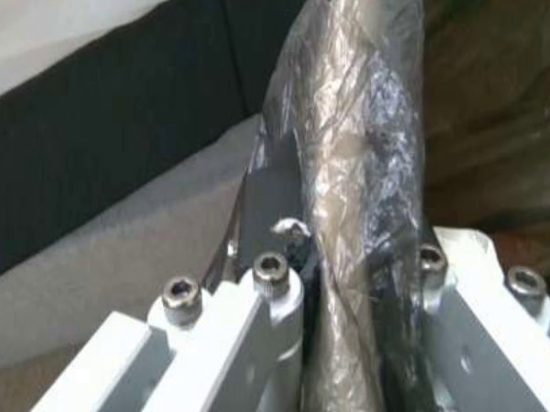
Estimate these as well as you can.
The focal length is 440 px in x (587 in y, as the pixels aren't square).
Checking point <170, 101> against point <275, 316>, the one with less depth is point <275, 316>.
Seen from the camera, point <190, 119> lies at a depth of thirty-six centimetres.
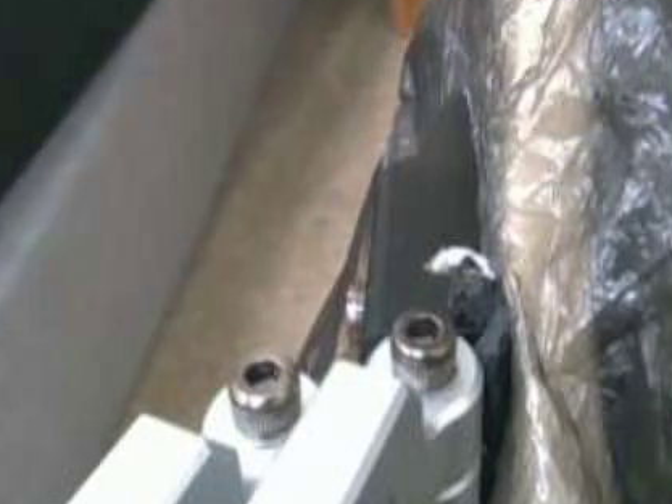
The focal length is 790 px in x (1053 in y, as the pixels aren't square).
Checking point <31, 430> against point <189, 300>, the one with less depth is point <31, 430>.
Seen from the camera, point <266, 81> lies at a depth of seventy-three centimetres.
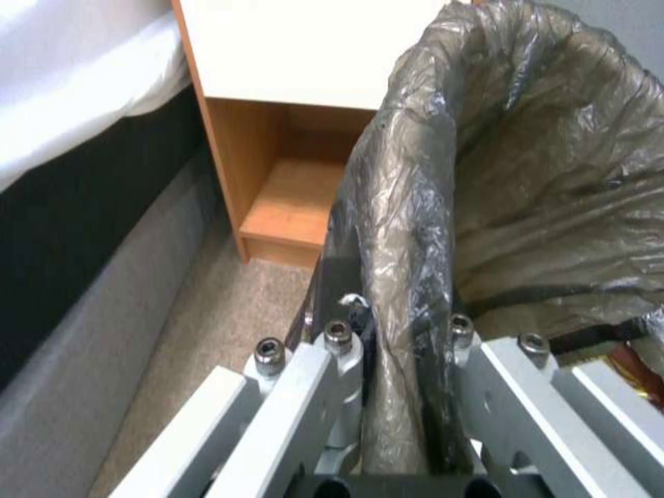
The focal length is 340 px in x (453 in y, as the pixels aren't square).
Checking point <22, 423> against point <104, 268>, the one with less depth is point <22, 423>.
Seen from the camera, point <192, 46> lies at a depth of forty-eight centimetres.
